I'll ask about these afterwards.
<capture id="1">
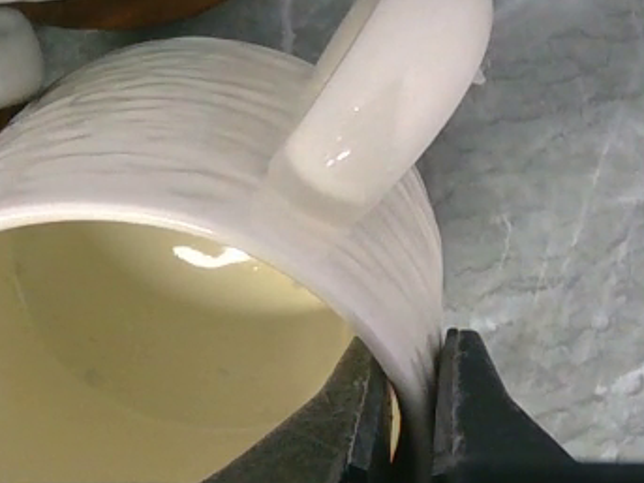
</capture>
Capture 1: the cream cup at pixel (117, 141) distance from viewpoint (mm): 123
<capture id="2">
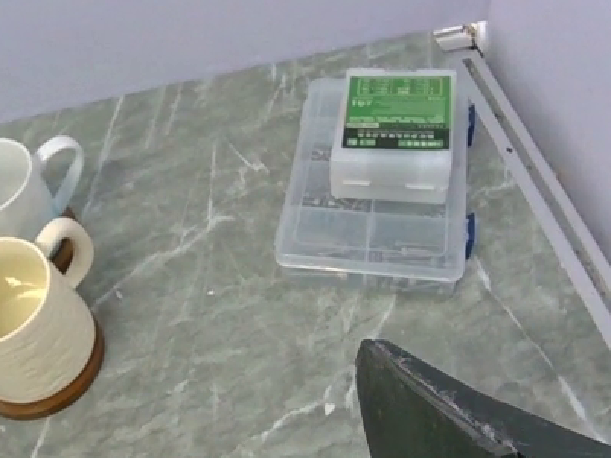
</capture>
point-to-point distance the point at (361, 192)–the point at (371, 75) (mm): 100
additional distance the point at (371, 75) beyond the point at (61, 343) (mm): 109
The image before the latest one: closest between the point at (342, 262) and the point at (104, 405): point at (342, 262)
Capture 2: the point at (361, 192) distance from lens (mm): 515
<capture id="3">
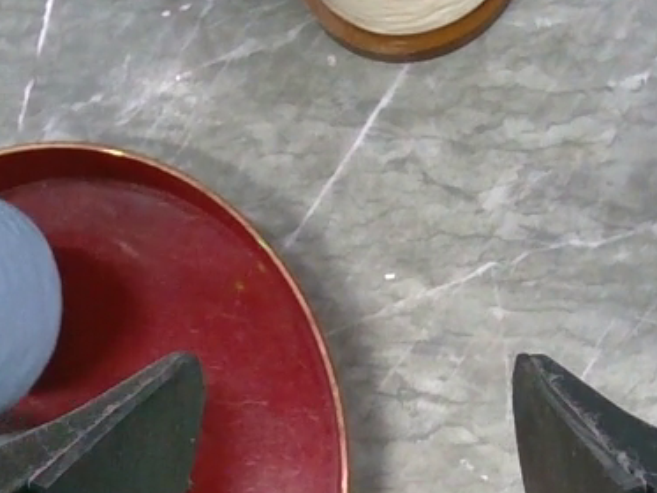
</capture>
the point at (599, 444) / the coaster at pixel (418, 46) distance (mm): 277
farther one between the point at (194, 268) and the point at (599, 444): point at (194, 268)
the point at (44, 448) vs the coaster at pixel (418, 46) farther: coaster at pixel (418, 46)
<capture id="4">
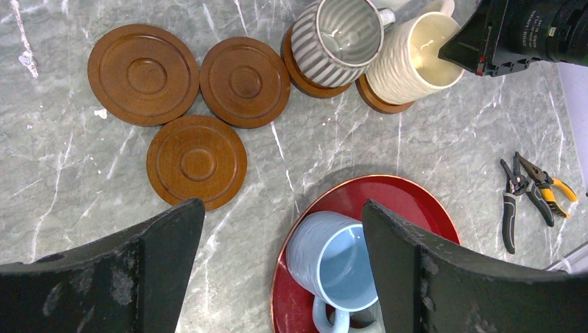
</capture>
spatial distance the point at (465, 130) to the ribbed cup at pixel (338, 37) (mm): 276
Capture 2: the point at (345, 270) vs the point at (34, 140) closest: point at (345, 270)
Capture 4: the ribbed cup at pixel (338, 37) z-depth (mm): 376
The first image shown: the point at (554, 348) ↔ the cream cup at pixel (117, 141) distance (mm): 153
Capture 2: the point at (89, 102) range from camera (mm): 686
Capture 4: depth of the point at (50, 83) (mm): 300
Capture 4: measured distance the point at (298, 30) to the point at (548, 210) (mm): 554
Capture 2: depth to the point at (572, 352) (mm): 487
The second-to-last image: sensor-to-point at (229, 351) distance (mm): 355
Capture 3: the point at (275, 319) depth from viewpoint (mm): 351
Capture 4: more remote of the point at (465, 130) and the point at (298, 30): point at (465, 130)
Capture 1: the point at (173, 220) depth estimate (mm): 106
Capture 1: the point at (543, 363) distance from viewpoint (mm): 233
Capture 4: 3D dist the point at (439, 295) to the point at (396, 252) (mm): 29
